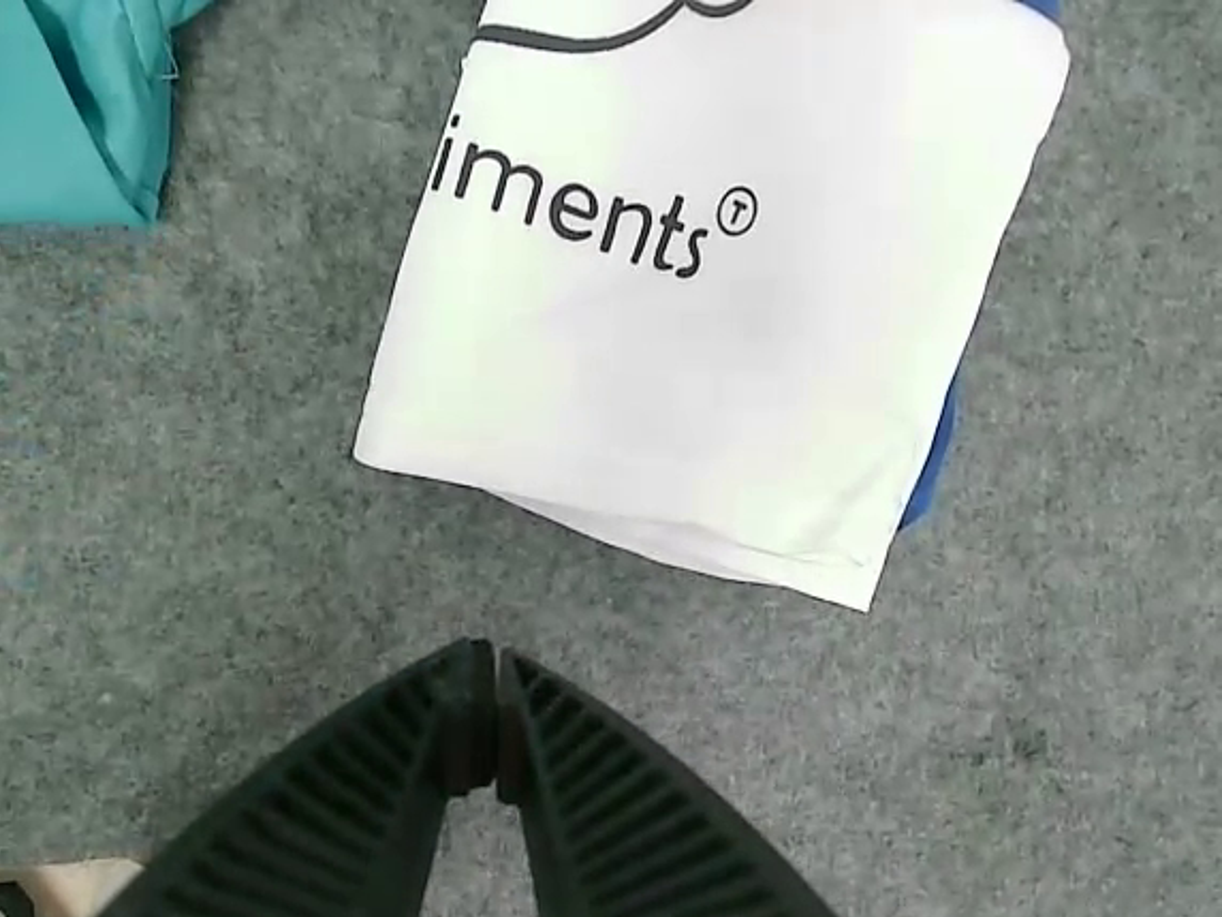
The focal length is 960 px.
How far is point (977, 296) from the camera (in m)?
0.245
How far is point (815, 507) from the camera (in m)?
0.244
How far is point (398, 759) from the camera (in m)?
0.109
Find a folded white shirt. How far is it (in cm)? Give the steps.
Location: (710, 323)
Opposite edges: (437, 150), (975, 318)
Apparent size = √((975 − 437)² + (318 − 150)²) = 564 px
Actual size ≈ 14.0 cm
Depth = focal length × actual size / apparent size = 960 × 14.0 / 564 = 23.8 cm
